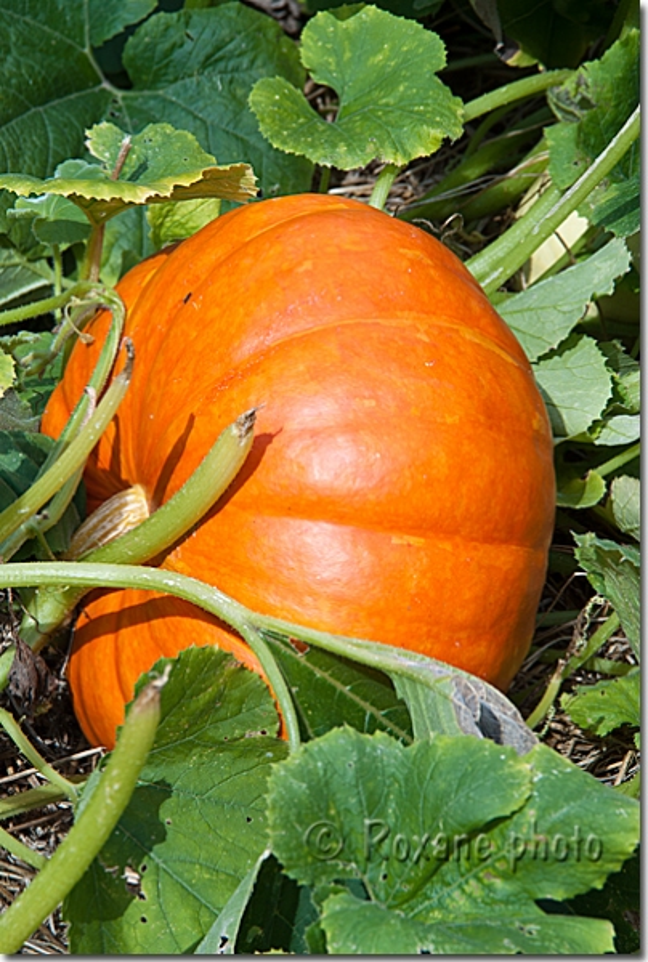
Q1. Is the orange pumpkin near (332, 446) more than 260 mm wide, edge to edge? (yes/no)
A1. yes

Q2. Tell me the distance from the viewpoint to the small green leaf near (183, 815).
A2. about 1023 mm

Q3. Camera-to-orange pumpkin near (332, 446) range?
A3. about 1038 mm

